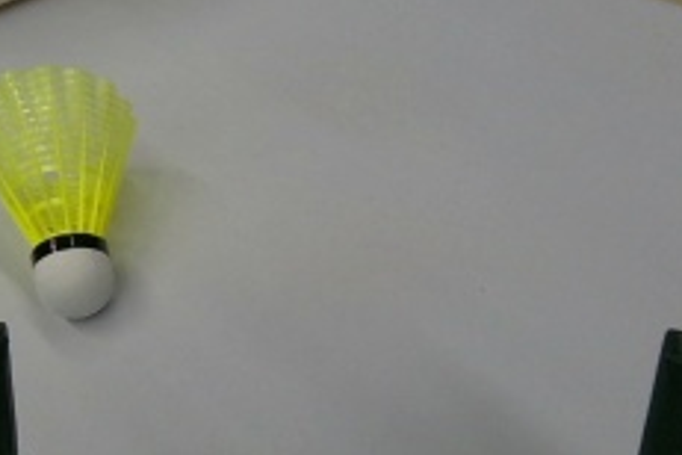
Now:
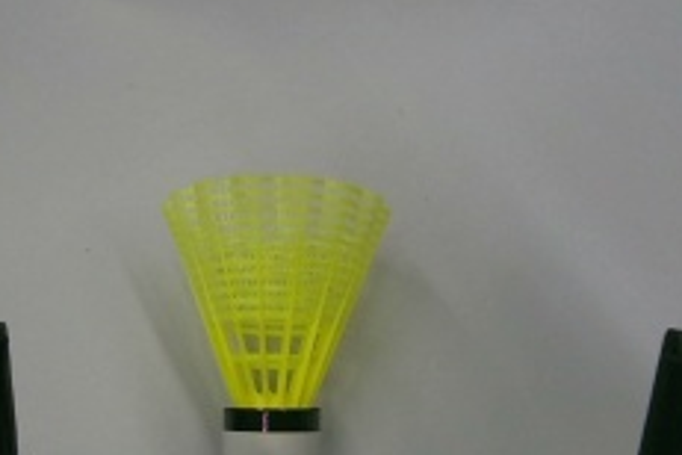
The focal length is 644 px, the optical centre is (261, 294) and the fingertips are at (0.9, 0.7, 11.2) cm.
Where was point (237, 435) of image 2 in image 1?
[39, 265]
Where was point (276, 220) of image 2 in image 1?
[34, 101]
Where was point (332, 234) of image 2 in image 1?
[78, 107]
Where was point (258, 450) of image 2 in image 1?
[55, 267]
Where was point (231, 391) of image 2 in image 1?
[30, 238]
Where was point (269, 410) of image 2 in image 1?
[58, 237]
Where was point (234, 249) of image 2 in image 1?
[9, 129]
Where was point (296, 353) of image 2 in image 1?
[72, 195]
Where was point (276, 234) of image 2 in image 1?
[36, 112]
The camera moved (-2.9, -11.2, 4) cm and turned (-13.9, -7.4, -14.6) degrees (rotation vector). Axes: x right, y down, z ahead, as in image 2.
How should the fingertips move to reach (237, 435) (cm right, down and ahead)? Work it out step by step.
In image 1: (39, 265)
Lens distortion: small
With the camera's turn undone = (39, 265) rotated by (13.9, 7.4, 14.6) degrees = (154, 62)
Parallax in y = 62 - 435 = -373 px
Pixels from centre = 62 - 294 = -232 px
Depth = (focal length × move down - pixels from centre × move ahead) / parallax = (644 × (-11.2) - (-232) × 4) / (-373) = (-7212.8 - (-928)) / (-373) = -6284.8 / (-373) = 16.8 cm
Right of the camera = (x - centre x) × depth / focal length = (237 - 261) × 16.8 / 644 = -0.6 cm
Down from the camera = (y - centre y) × depth / focal length = (435 - 294) × 16.8 / 644 = 3.7 cm
Offset = (right, down, depth) - fingertips = (-0.6, 3.7, 16.8) - (0.9, 0.7, 11.2) = (-1.5, 3.0, 5.6) cm
Between the fingers? no
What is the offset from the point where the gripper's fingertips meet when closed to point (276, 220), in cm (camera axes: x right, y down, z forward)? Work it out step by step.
In image 1: (34, 101)
Lens distortion: small
With the camera's turn undone = (34, 101) rotated by (13.9, 7.4, 14.6) degrees = (183, -122)
Parallax in y = -122 - 220 = -342 px
Pixels from centre = -122 - 294 = -416 px
Depth = (focal length × move down - pixels from centre × move ahead) / parallax = (644 × (-11.2) - (-416) × 4) / (-342) = (-7212.8 - (-1664)) / (-342) = -5548.8 / (-342) = 16.2 cm
Right of the camera = (x - centre x) × depth / focal length = (276 - 261) × 16.2 / 644 = 0.4 cm
Down from the camera = (y - centre y) × depth / focal length = (220 - 294) × 16.2 / 644 = -1.9 cm
Offset = (right, down, depth) - fingertips = (0.4, -1.9, 16.2) - (0.9, 0.7, 11.2) = (-0.5, -2.6, 5.0) cm
Between the fingers? no
